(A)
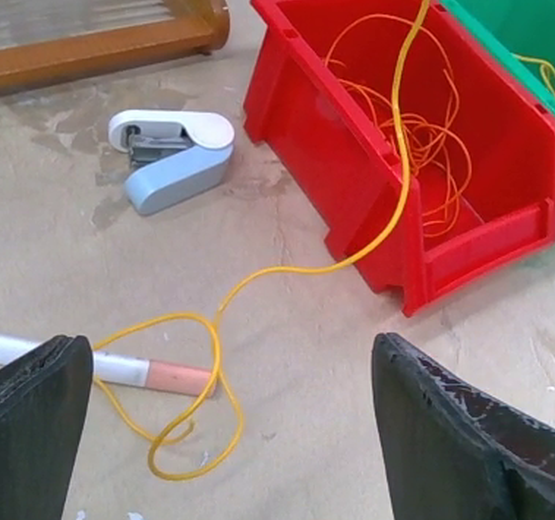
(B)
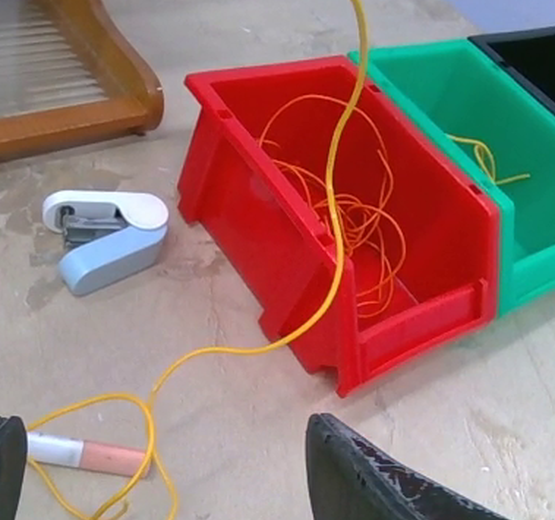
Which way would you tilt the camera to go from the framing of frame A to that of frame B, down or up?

up

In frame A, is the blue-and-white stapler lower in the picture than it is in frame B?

no

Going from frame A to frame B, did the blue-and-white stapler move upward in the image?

no

